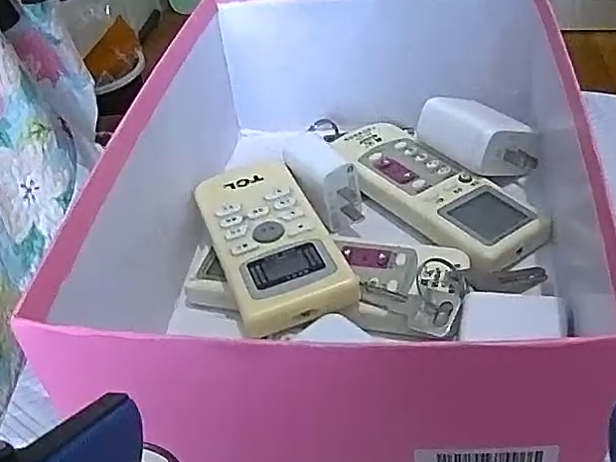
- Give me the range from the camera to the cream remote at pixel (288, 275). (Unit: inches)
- 13.5 in
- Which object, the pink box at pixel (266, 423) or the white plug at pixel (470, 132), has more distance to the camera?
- the white plug
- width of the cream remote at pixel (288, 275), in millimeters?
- 54 mm
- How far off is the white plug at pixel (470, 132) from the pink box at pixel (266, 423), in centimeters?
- 23.5 cm
